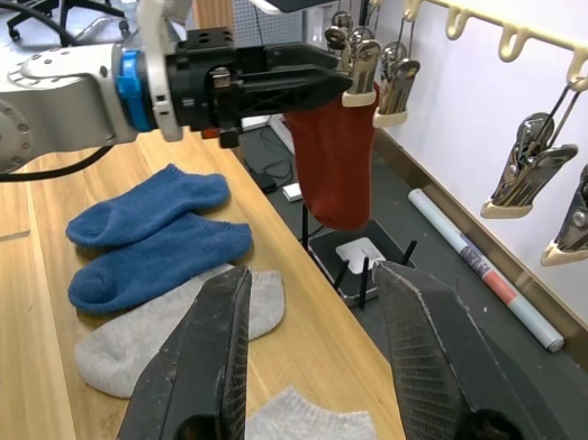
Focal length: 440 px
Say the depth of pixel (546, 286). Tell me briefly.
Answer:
Around 113.9 cm.
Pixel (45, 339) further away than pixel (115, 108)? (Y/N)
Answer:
Y
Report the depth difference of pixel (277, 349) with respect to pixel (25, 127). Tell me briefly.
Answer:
Roughly 11.2 cm.
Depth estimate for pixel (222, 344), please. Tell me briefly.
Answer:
7.0 cm from the camera.
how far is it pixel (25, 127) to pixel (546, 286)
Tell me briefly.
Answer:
Estimated: 121.9 cm.
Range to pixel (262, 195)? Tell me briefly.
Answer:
It's about 51.9 cm away.
